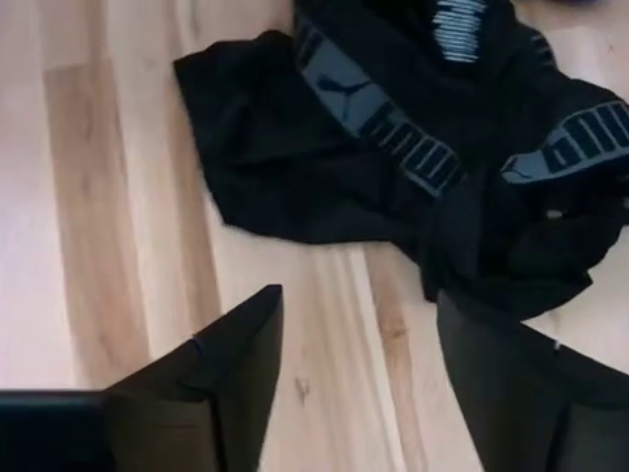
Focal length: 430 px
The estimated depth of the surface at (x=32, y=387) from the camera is 25.4 cm.
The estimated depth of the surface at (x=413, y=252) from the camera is 25.5 cm.
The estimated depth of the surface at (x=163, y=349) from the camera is 25.5 cm.
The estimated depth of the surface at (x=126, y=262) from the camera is 26.3 cm.
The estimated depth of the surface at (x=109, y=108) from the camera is 28.0 cm.
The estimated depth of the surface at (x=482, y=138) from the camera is 25.8 cm.
